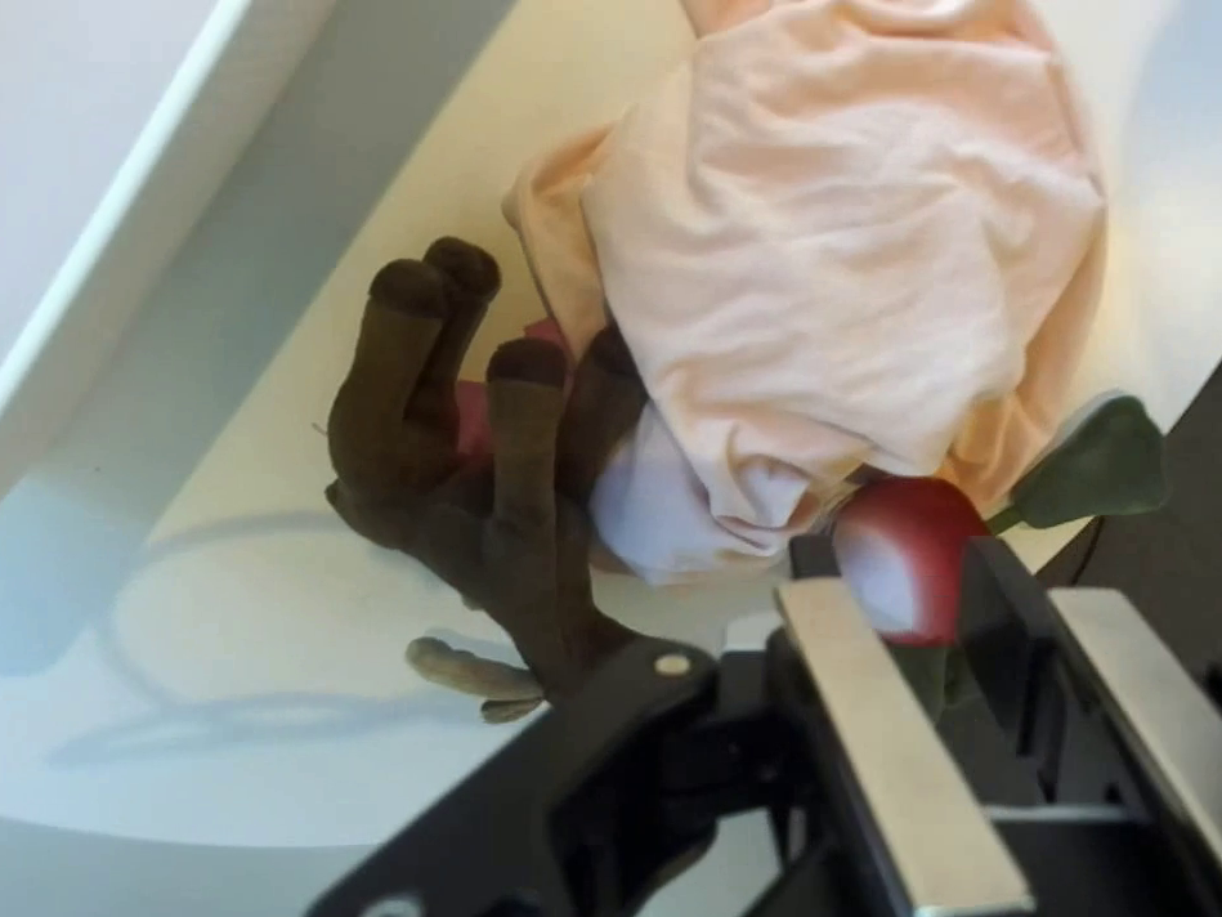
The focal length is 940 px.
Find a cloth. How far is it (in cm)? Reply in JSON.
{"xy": [844, 245], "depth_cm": 32.9}
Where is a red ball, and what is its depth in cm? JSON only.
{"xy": [914, 554], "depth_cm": 44.0}
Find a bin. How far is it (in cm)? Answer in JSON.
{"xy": [84, 278], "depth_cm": 23.4}
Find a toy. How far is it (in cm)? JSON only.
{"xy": [517, 478], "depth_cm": 32.7}
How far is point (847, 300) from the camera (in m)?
0.335
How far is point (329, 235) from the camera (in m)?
0.379
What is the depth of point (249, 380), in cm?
40.1
